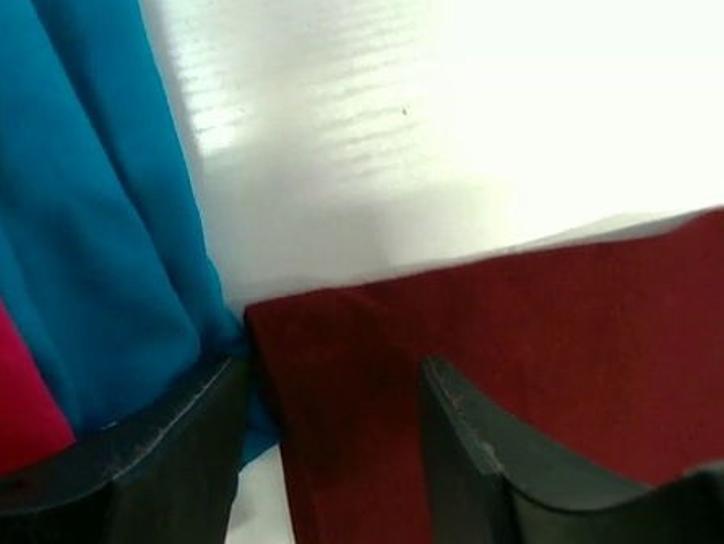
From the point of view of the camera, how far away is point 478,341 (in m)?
0.155

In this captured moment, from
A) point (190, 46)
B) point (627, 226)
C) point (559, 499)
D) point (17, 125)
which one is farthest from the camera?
point (627, 226)

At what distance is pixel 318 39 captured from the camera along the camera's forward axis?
0.132m

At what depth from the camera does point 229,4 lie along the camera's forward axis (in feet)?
0.418

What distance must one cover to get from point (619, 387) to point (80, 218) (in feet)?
0.440

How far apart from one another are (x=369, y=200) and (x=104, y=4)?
0.064 m

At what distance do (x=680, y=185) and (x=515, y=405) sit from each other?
0.219ft

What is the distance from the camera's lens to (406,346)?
153 millimetres

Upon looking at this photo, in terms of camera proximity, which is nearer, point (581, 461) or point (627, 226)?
point (581, 461)

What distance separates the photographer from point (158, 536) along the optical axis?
8.2 centimetres

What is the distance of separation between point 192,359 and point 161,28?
0.220 feet

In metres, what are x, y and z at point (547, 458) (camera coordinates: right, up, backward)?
(0.025, -0.025, -0.084)

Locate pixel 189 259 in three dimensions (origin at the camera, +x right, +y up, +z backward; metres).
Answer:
(-0.035, 0.003, -0.130)

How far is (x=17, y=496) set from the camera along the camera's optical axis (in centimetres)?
6.5

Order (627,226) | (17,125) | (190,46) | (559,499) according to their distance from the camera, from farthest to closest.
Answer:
(627,226)
(190,46)
(17,125)
(559,499)

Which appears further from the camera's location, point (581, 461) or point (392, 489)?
point (392, 489)

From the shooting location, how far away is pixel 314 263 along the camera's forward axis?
0.145 meters

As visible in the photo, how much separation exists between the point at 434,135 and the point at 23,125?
0.081 m

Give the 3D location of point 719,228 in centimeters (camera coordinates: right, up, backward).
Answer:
(8.8, 1.1, -15.6)

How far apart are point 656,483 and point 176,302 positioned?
0.454ft

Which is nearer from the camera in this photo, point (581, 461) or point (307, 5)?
point (581, 461)

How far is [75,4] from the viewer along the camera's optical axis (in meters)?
0.111

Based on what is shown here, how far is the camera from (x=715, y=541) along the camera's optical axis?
0.106 feet
